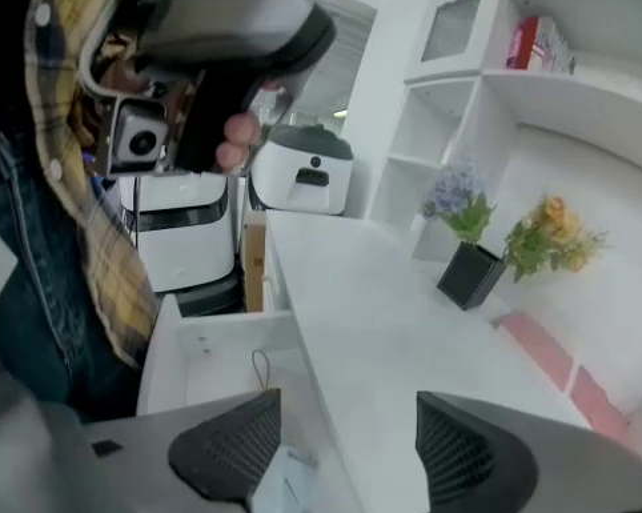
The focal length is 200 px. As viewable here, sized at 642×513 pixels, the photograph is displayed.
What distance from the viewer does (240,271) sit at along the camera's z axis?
1.162m

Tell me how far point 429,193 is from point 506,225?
1.071 feet

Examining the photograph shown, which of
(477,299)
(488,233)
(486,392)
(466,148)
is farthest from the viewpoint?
(488,233)

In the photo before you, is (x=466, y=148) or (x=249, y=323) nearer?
(x=249, y=323)

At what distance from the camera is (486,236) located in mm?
499

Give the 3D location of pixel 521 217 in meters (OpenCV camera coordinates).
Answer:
(0.539, -0.132, 0.399)

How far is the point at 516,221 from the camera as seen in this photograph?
0.413m

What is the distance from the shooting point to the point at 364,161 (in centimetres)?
121.2

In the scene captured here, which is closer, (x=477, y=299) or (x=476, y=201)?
(x=476, y=201)

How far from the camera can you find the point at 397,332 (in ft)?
0.864

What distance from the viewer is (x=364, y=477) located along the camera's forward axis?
10.0 cm

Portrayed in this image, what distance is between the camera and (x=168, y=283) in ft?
2.938

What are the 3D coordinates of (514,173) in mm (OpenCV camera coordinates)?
(537, -265, 414)

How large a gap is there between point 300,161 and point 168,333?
0.870 m

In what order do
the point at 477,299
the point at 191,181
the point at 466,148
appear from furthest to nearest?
the point at 191,181
the point at 466,148
the point at 477,299

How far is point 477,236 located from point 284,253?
0.364m

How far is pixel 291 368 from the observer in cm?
31.5

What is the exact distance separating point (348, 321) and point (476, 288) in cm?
26.5

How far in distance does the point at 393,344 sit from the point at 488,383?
0.160 m

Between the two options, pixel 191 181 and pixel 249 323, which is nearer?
pixel 249 323

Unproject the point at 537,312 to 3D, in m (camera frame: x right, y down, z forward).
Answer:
(0.545, 0.120, 0.324)

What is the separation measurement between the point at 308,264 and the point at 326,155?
74.9cm

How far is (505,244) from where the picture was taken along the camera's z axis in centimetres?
44.0
